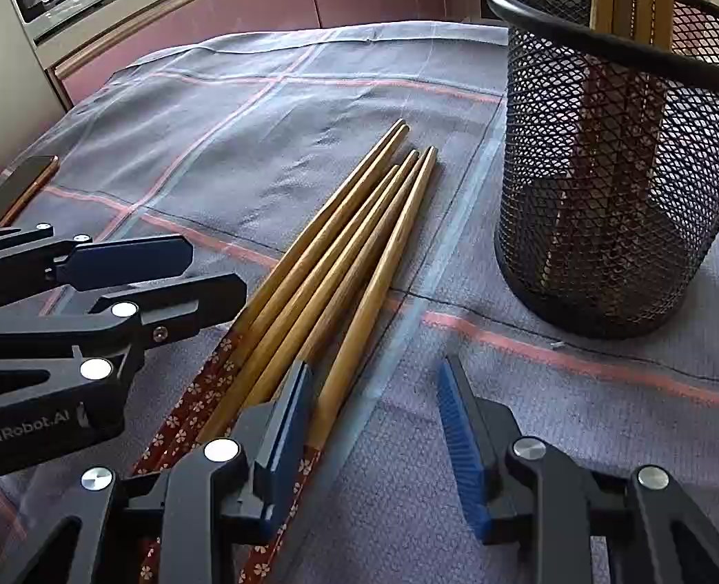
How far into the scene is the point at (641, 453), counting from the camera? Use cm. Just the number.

9.7

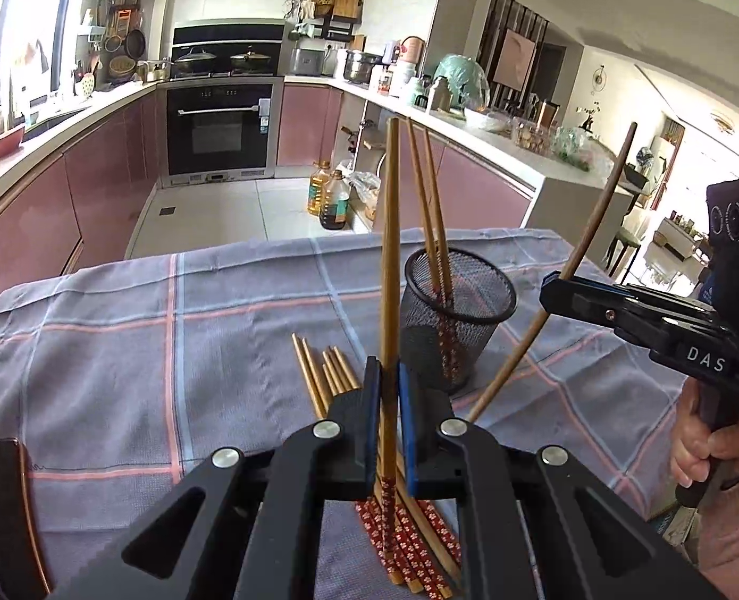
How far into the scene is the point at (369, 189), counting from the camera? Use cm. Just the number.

164.3

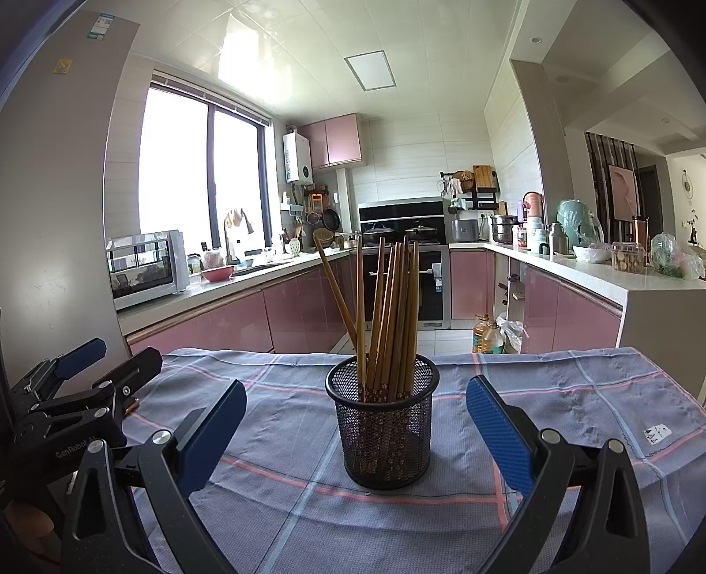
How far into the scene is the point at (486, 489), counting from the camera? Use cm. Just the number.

16.7

